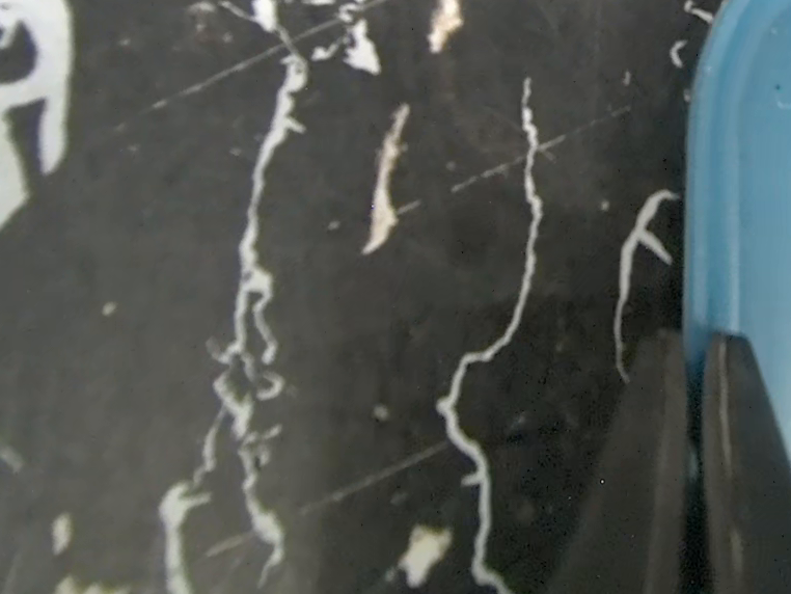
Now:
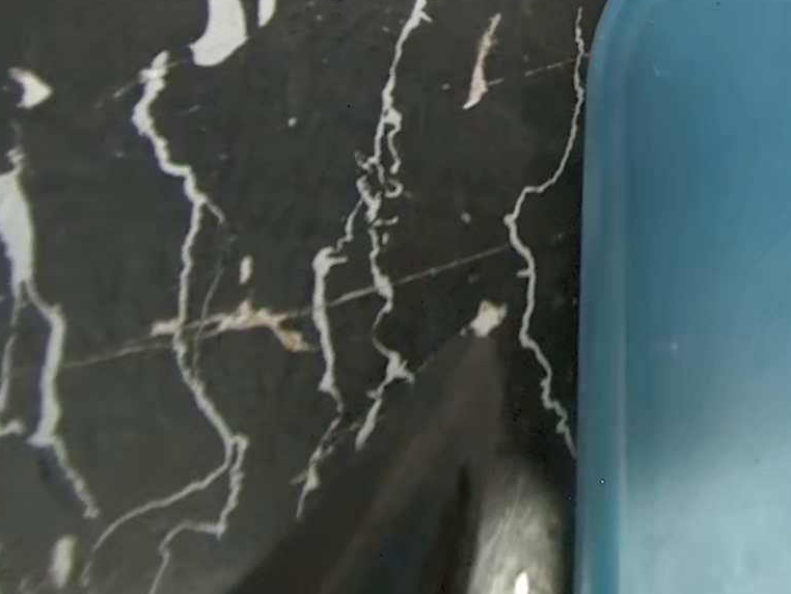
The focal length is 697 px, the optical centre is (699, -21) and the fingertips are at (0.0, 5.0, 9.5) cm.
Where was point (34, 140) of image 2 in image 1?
out of view
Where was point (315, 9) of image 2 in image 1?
[126, 137]
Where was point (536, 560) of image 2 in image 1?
out of view
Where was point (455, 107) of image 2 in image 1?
[350, 253]
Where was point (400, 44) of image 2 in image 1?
[259, 171]
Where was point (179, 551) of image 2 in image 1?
out of view
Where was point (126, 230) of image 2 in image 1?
out of view
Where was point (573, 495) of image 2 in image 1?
out of view
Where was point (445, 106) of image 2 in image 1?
[336, 254]
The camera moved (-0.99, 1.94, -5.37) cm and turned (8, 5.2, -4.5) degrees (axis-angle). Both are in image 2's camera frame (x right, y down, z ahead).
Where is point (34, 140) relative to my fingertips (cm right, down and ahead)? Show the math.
In image 1: out of view, so can't triangulate
Depth by eye ≈ 11.6 cm
Right of the camera ≈ -11.1 cm
Down from the camera ≈ 2.5 cm
From the fingertips = (right, down, depth) - fingertips = (-11.1, 2.5, 11.6) - (0.0, 5.0, 9.5) = (-11.1, -2.5, 2.1) cm
Would closing now pinch that exact spot? no
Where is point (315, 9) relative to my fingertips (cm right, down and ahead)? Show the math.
In image 1: (126, 137)
Lens distortion: small
Without the rotation = (126, 137) rotated by (-8, -5.2, 4.5) degrees = (-33, 207)
Parallax in x = -33 - 315 = -348 px
Pixels from centre = -33 - 699 = -732 px
Depth = (focal length * move right - pixels from centre * move ahead) / parallax = (697 * (-0.99) - (-732) * (-5.37)) / (-348) = (-690.03 - 3930.84) / (-348) = -4620.87 / (-348) = 13.3 cm
Right of the camera = (x - centre x) * depth / focal length = (315 - 699) * 13.3 / 697 = -7.3 cm
Down from the camera = (y - centre y) * depth / focal length = (9 - (-21)) * 13.3 / 697 = 0.6 cm
From the fingertips = (right, down, depth) - fingertips = (-7.3, 0.6, 13.3) - (0.0, 5.0, 9.5) = (-7.3, -4.4, 3.8) cm
Would closing now pinch that exact spot? no
